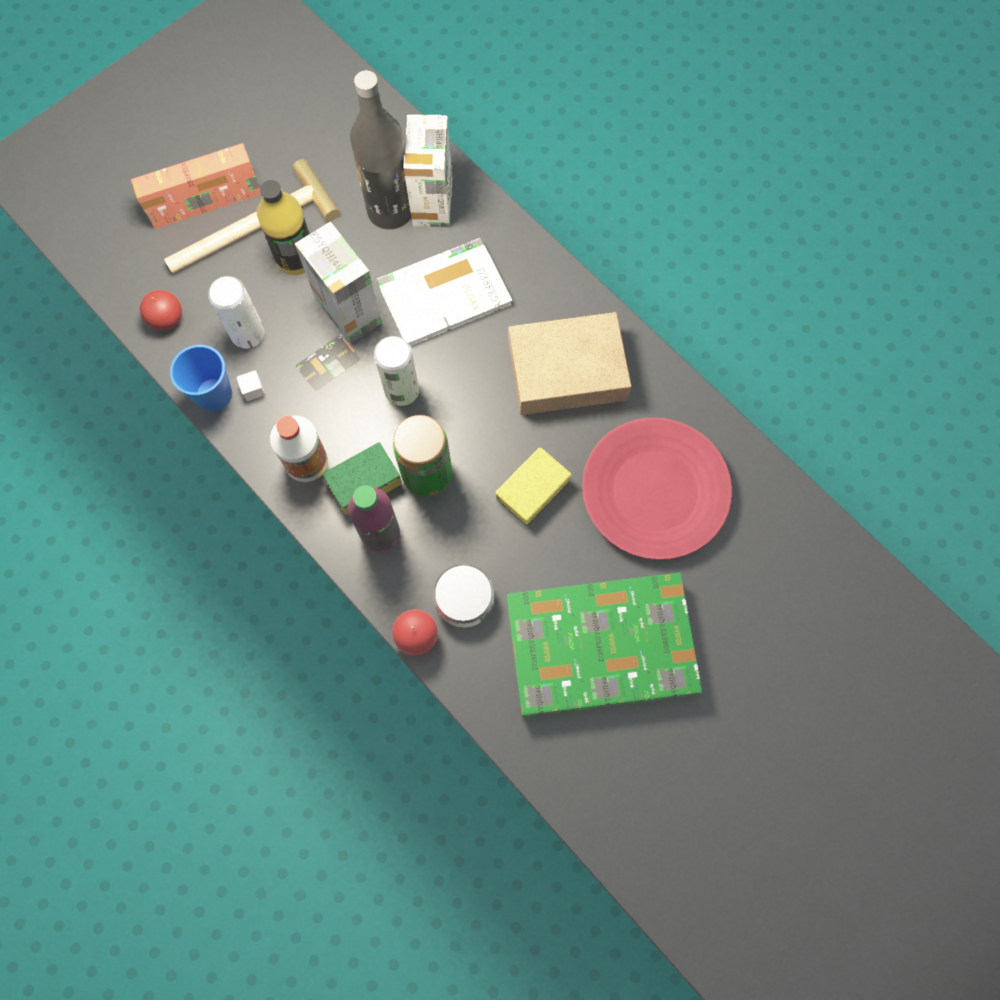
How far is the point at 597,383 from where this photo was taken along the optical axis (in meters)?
1.51

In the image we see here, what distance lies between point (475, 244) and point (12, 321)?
48.29 inches

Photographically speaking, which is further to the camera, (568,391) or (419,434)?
(568,391)

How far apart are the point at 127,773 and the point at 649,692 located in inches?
44.17

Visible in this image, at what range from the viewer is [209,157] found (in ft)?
5.23

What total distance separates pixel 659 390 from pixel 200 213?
30.99 inches

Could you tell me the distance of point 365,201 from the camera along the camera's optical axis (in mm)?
1611

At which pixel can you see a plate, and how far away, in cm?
(657,488), 151.3 cm

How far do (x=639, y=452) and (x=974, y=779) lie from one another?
63.6 cm

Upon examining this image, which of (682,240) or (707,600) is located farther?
(682,240)

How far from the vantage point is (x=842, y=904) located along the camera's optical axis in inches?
52.86

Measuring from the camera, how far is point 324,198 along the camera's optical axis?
5.384ft

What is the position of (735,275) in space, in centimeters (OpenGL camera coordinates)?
(52.4, 50.0, -230.1)

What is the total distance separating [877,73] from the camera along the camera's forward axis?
2463 millimetres

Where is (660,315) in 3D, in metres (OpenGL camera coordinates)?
(0.353, 0.406, -2.273)

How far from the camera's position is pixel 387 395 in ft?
5.04

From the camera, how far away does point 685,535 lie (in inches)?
58.42

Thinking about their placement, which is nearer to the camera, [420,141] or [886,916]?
[886,916]
